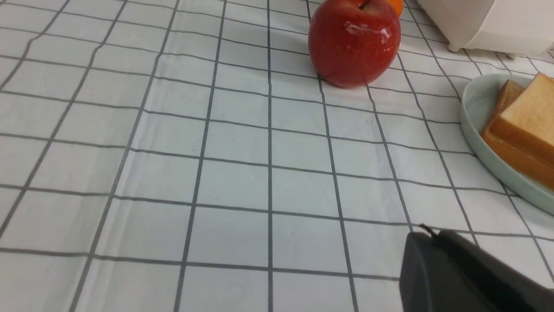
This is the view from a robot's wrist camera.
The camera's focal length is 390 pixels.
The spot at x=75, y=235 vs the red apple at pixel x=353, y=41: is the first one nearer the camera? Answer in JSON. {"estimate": true}
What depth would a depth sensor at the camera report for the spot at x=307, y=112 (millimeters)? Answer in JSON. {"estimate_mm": 307}
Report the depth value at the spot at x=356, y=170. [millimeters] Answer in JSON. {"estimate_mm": 275}
